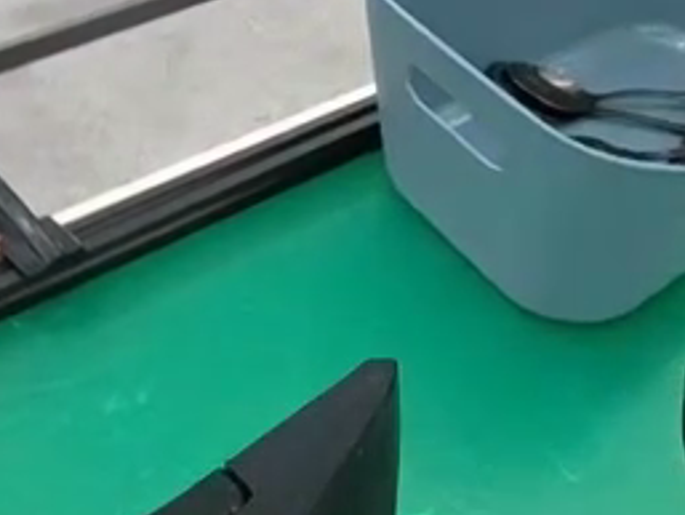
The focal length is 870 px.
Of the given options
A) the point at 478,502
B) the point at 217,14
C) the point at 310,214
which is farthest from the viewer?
the point at 217,14

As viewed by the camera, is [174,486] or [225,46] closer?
[174,486]

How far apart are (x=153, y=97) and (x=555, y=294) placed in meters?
1.479

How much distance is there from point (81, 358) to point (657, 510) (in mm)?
235

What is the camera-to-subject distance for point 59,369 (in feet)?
1.177

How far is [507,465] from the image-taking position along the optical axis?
13.09 inches

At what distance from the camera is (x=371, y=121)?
0.440 meters

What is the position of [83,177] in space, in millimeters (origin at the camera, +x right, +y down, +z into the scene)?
(-442, -140, 1580)

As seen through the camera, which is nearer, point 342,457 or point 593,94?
point 342,457

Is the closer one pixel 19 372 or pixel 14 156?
pixel 19 372

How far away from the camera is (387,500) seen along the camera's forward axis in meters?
0.097

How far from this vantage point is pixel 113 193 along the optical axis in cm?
41.6

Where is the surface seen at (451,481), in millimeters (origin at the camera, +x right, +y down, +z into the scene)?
(42, 85, 327)

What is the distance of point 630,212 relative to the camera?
300 mm

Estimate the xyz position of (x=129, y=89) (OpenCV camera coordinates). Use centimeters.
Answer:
(-40.5, -32.7, 174.6)

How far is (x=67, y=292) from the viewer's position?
1.259 feet

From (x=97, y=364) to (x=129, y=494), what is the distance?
60 mm

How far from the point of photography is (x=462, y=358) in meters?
0.365

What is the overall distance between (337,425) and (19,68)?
1.849m

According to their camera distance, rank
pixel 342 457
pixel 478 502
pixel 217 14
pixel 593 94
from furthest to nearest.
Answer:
pixel 217 14 > pixel 593 94 > pixel 478 502 > pixel 342 457

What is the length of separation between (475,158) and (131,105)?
1.465 m

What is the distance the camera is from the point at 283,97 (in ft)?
5.695

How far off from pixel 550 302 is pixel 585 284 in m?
0.024
